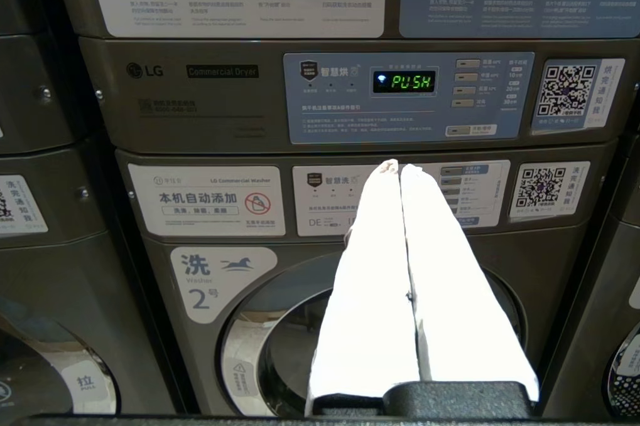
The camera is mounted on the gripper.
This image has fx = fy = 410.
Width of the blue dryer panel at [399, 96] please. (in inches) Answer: 4in
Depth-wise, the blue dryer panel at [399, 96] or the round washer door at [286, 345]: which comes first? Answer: the blue dryer panel
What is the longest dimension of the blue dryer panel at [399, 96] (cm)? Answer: 28cm
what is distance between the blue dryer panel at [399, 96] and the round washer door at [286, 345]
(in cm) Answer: 46cm
